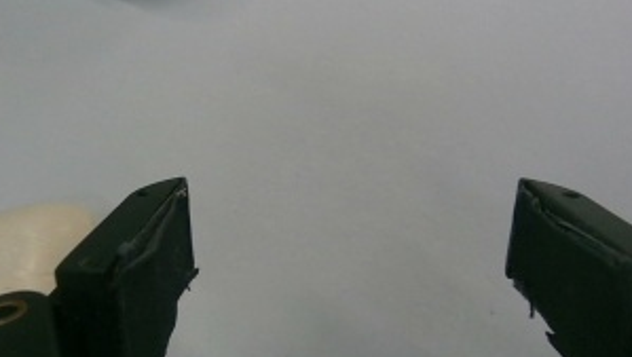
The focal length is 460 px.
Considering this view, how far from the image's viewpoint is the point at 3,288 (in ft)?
0.46

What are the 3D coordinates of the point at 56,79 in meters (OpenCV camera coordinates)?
(-0.128, -0.049, 0.224)

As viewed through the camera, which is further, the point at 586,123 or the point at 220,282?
the point at 586,123

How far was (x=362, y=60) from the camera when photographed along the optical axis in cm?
22.7

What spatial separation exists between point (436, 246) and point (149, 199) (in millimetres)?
121

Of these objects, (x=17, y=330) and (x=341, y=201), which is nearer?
(x=17, y=330)

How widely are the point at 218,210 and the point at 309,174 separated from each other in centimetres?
4.0

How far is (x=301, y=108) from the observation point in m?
0.21

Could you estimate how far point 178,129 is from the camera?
0.678ft

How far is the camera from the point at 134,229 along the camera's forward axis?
0.250ft

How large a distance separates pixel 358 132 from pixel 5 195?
0.15 meters

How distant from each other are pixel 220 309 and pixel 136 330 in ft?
0.32

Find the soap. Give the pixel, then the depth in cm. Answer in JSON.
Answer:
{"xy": [13, 246], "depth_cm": 14.7}

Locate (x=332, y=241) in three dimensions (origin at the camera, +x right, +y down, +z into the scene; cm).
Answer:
(0.7, 2.5, 17.8)

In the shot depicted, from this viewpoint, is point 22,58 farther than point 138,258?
Yes

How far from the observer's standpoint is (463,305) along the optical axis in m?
0.16

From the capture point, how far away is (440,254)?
17.4 cm

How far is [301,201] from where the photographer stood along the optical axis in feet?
0.61
